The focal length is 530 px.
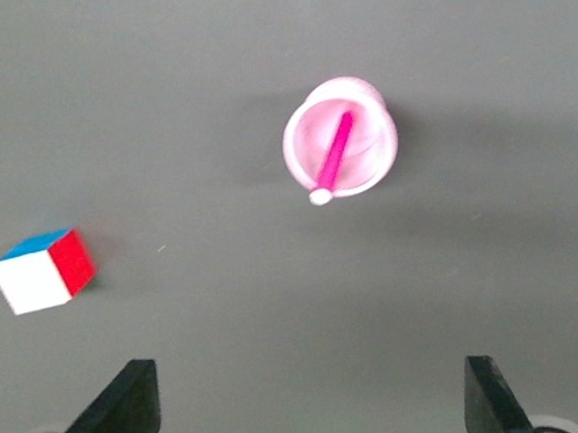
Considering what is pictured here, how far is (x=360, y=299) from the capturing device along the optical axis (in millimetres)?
598

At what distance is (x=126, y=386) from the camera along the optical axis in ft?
0.457

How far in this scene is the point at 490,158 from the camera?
51.5cm

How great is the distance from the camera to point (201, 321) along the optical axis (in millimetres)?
635

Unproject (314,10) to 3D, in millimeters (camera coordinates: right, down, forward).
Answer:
(24, -193, 482)

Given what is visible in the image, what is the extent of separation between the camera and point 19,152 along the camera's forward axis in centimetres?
57.6

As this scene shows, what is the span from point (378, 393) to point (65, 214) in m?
0.418

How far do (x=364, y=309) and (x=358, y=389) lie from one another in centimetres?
11.5

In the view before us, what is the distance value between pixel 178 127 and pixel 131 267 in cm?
17.6

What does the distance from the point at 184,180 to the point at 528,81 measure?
36.3 centimetres

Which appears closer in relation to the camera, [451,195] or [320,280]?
[451,195]

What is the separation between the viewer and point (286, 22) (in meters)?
0.490

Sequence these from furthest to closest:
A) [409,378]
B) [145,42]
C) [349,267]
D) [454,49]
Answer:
[409,378] → [349,267] → [145,42] → [454,49]

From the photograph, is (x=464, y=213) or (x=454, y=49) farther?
(x=464, y=213)

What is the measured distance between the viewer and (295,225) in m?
0.571

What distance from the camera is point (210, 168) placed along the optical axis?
0.558 meters

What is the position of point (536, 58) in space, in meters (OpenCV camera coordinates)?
(0.236, -0.150, 0.471)

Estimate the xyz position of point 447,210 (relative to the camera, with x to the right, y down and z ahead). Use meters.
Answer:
(0.168, -0.006, 0.543)

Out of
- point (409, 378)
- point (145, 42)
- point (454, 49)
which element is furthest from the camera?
point (409, 378)

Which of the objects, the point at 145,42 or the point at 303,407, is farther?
the point at 303,407

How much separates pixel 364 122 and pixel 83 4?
289 millimetres

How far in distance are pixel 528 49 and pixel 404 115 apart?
13.3 centimetres

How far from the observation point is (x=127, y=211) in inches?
23.21
